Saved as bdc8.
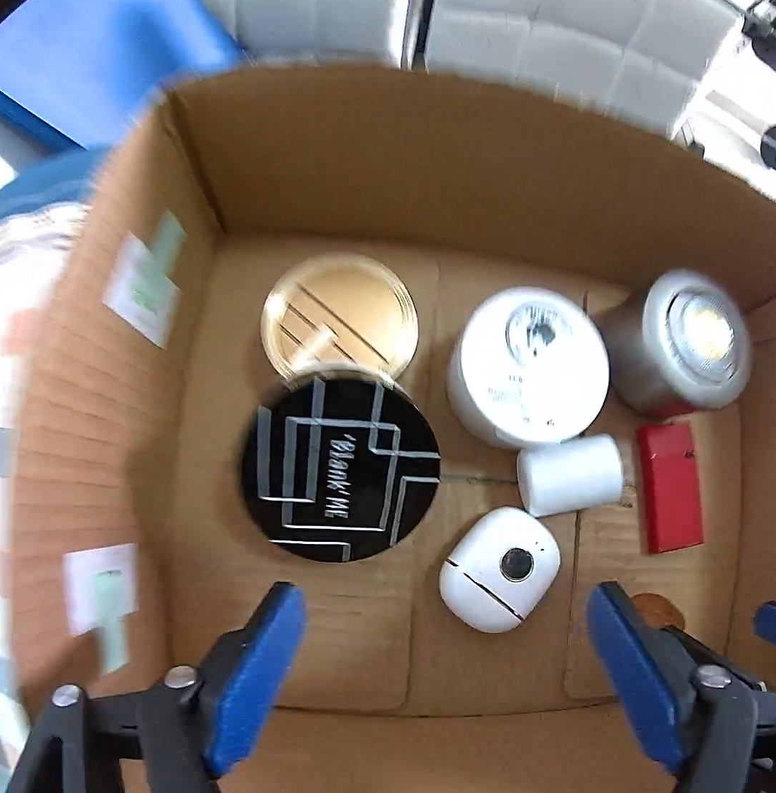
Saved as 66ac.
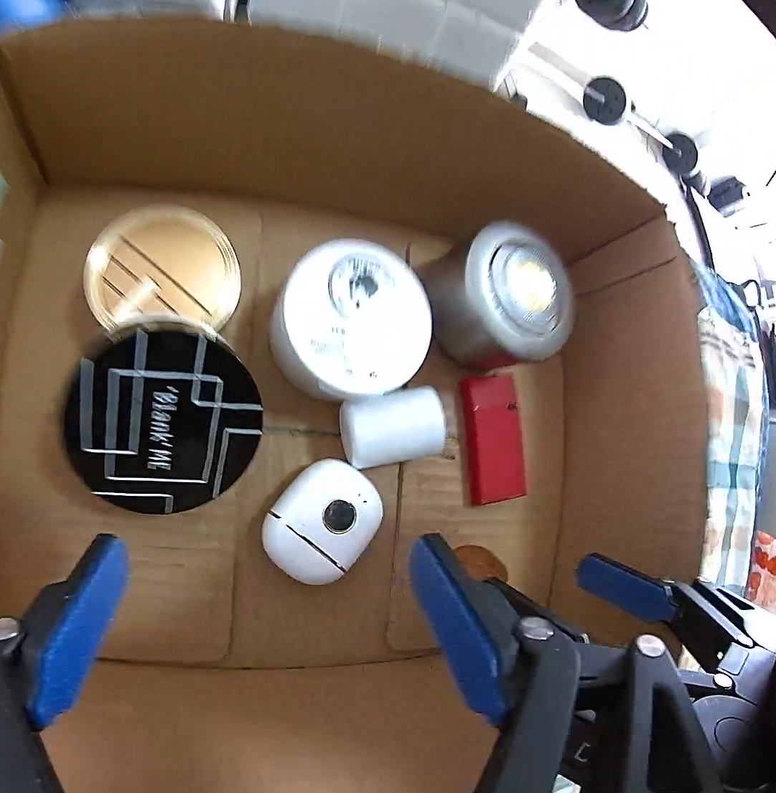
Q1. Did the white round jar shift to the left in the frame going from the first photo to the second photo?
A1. Yes

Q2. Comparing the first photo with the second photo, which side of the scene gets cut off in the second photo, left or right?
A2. Left

